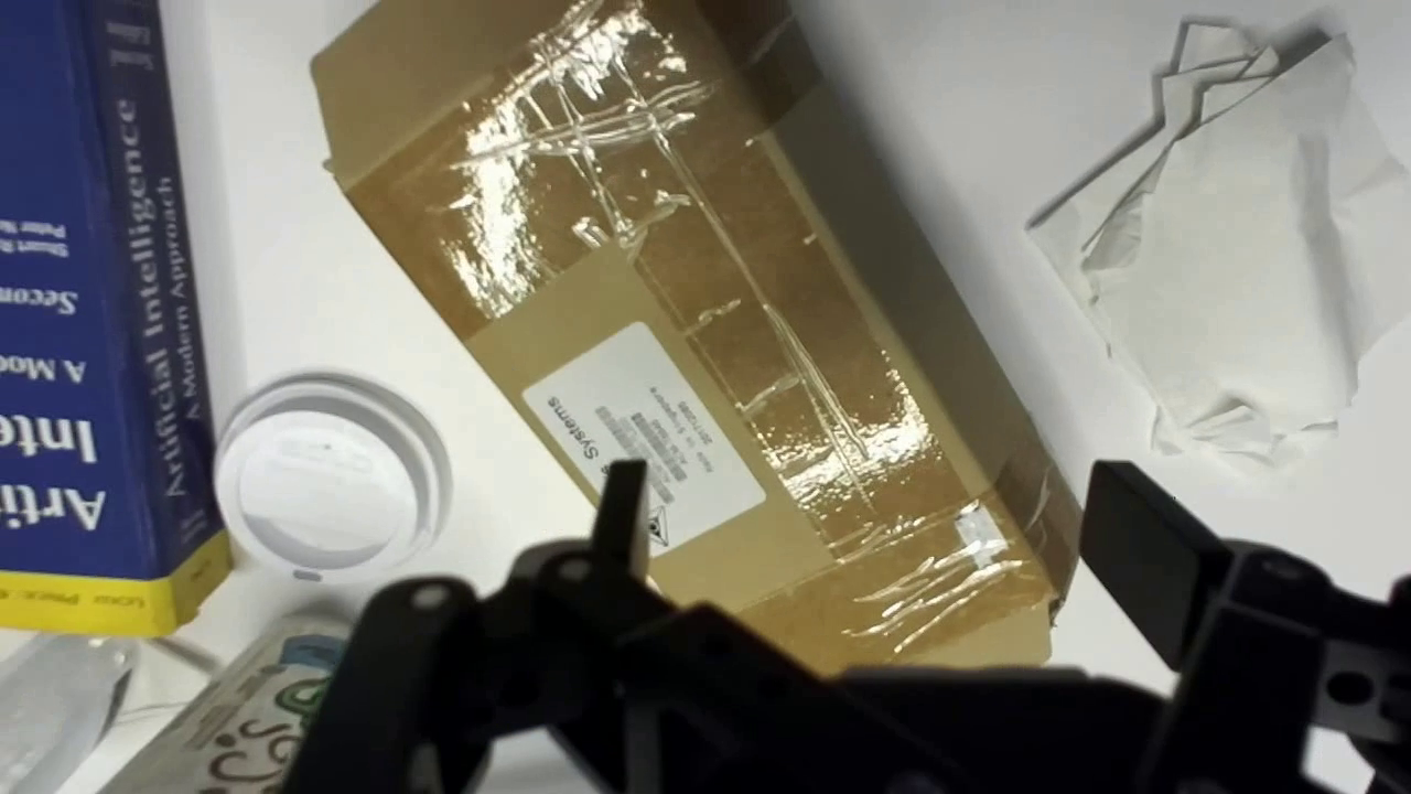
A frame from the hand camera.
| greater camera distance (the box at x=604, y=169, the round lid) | round lid |
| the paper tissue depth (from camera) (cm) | 29.4 |
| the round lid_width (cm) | 8.5 |
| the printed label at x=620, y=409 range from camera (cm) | 25.8 |
